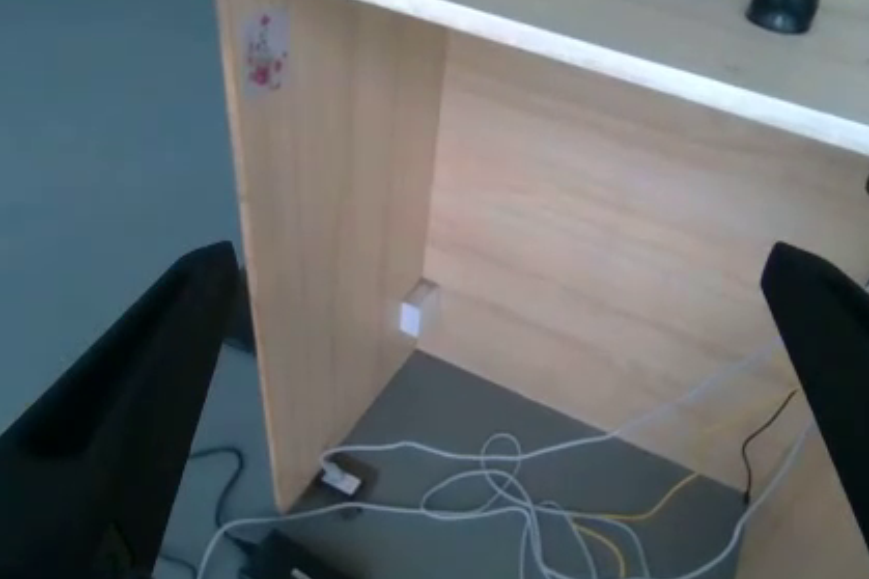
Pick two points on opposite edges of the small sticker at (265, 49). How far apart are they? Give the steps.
Physical span ~ 7.6 cm
Endpoints: (265, 11), (265, 92)
Span in pixels = 92 - 11 = 81 px
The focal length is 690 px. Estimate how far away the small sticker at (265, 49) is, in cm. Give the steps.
Distance from the camera = focal length * physical span / span in pixels = 690 * 7.6 / 81 = 64.7 cm
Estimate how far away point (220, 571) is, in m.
1.122
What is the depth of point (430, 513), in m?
1.224
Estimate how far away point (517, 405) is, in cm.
138.7
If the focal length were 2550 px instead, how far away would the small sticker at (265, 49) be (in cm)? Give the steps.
Distance from the camera = focal length * physical span / span in pixels = 2550 * 7.6 / 81 = 239.3 cm
